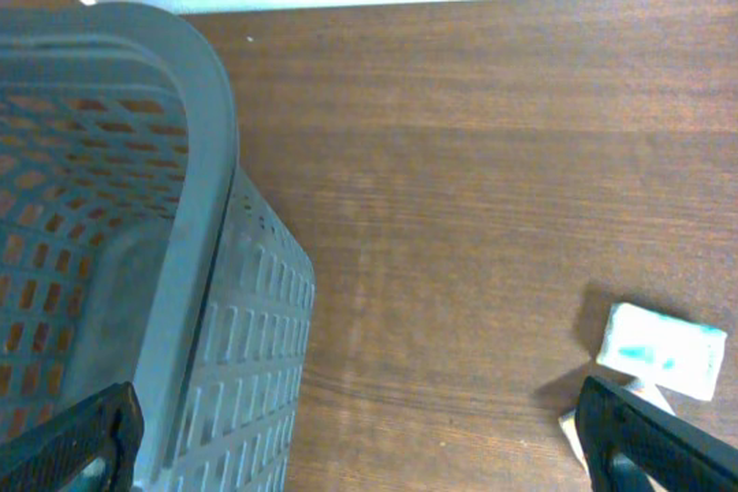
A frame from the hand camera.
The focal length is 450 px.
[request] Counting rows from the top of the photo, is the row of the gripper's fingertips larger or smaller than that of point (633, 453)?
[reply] smaller
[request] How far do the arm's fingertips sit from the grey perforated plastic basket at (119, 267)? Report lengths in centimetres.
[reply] around 43.6 centimetres
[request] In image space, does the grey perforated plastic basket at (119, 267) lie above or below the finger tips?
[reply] above
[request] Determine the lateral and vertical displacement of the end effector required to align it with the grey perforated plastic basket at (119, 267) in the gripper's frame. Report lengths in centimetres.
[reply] 25.0 centimetres left / 14.6 centimetres down
